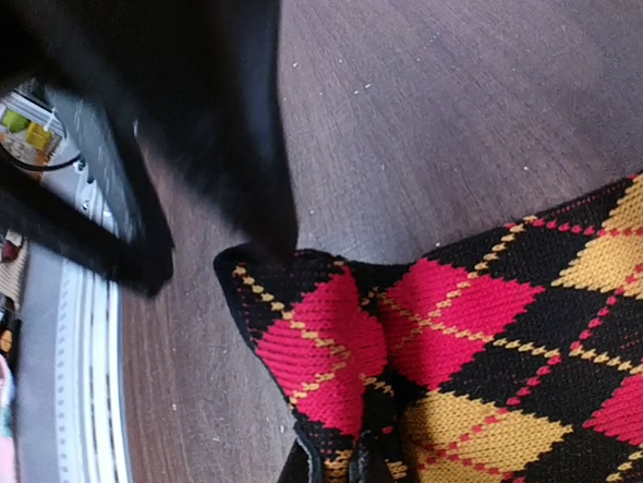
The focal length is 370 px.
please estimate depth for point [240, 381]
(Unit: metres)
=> 0.136
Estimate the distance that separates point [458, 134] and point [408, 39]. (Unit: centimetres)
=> 6.0
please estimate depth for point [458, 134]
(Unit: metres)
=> 0.116
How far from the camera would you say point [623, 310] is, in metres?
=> 0.066
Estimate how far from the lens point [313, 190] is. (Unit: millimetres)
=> 146
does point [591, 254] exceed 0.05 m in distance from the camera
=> yes
